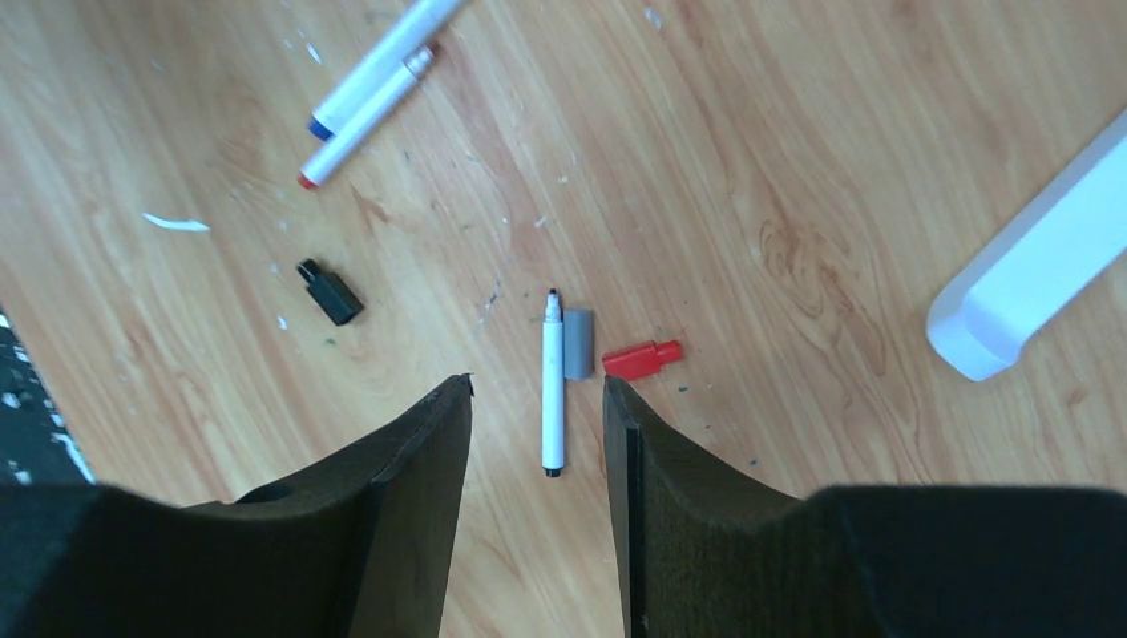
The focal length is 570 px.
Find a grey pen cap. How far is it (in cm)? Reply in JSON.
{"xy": [577, 315], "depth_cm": 25.0}
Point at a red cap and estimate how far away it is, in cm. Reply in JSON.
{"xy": [635, 362], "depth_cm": 24.6}
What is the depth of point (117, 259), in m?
0.281
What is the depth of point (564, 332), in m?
0.255
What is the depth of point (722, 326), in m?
0.250
